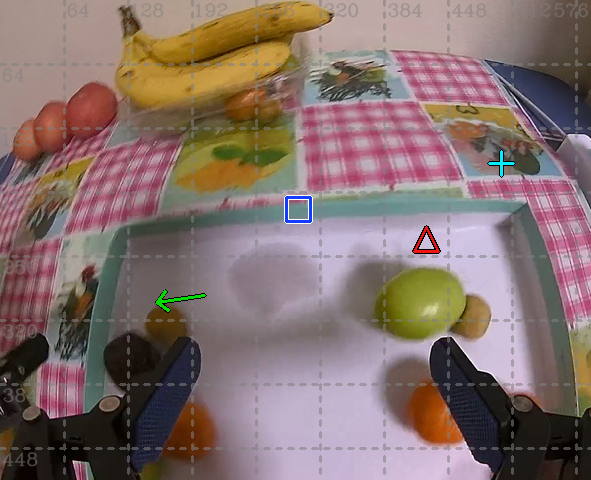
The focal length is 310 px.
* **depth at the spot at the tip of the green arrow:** 19cm
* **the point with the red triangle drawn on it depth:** 19cm
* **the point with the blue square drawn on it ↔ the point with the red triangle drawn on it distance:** 9cm
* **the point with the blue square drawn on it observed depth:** 19cm
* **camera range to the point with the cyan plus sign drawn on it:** 21cm
